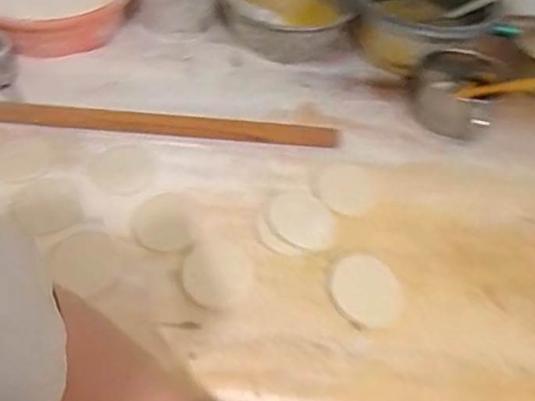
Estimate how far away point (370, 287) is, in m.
0.683
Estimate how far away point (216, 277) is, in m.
0.690
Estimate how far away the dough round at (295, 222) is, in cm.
76.0
